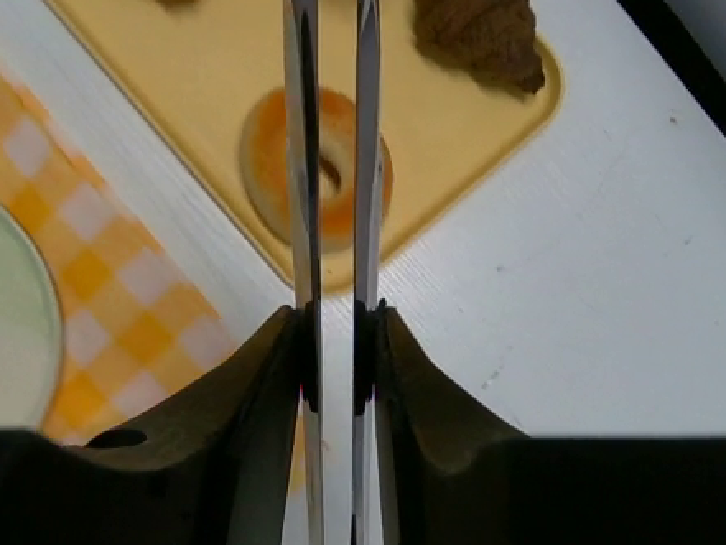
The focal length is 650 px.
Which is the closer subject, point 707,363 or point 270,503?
point 270,503

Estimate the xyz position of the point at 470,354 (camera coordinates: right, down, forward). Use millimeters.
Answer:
(67, 51, 404)

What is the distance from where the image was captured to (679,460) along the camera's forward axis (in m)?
0.034

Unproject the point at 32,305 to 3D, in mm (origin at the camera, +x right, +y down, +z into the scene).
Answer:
(-187, 18, 364)

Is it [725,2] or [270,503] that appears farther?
[725,2]

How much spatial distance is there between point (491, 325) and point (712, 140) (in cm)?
19.7

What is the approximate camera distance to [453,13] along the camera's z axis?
0.357 m

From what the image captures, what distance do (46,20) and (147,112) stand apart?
83 mm

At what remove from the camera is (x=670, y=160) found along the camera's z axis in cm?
42.2

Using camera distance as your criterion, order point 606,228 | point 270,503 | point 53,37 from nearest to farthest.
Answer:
1. point 270,503
2. point 53,37
3. point 606,228

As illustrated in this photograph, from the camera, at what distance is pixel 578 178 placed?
1.358 ft

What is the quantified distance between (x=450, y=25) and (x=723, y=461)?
1.183 ft

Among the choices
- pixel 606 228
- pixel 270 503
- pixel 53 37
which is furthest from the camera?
pixel 606 228

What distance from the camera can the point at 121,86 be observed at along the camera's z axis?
0.375m

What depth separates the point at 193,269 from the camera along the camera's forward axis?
0.384 meters

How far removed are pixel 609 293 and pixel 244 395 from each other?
0.367m

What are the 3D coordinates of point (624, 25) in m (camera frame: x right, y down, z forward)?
(0.174, -0.164, 0.419)

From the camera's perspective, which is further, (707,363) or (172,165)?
(707,363)

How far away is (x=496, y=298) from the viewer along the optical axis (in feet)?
1.334

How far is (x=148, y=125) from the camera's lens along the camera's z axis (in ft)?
1.255

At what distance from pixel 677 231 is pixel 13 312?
41.2 cm

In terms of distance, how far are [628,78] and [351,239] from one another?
217 millimetres

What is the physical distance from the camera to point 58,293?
0.367 m
